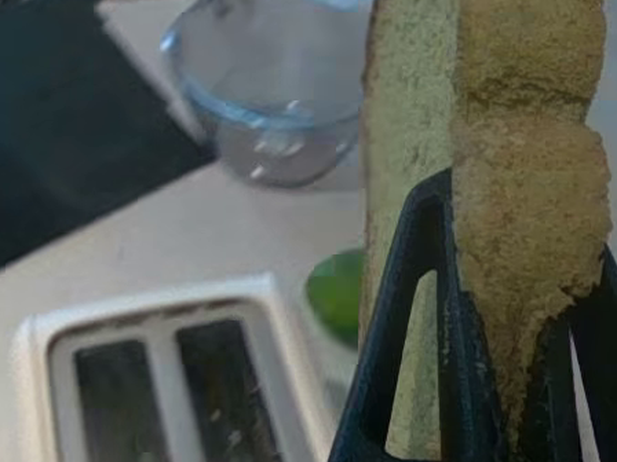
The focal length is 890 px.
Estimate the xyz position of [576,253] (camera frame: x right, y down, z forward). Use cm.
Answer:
(2.8, 0.2, 8.9)

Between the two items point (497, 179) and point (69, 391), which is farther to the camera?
point (69, 391)

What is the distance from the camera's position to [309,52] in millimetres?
708

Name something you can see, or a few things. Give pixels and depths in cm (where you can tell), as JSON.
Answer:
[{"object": "clear glass bowl", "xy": [263, 94]}, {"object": "bread", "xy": [486, 22], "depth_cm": 9.1}]

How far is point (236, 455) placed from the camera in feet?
1.170

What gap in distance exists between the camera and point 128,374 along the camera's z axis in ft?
1.247

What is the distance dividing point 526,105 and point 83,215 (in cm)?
59.4

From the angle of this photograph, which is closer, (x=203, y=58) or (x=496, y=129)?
(x=496, y=129)

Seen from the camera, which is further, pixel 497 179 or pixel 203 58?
pixel 203 58

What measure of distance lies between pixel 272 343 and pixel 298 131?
254 mm

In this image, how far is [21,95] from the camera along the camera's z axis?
0.740 metres

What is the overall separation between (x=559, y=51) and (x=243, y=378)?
30.5cm

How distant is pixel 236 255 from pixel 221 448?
29.3 centimetres

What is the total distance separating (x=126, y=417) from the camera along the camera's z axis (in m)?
0.367

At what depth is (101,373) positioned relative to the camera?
1.246 ft

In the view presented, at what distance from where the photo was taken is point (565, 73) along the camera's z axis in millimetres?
92

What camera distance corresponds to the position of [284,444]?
0.358 m

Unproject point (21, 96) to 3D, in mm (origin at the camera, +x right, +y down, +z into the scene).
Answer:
(-229, -108, 738)
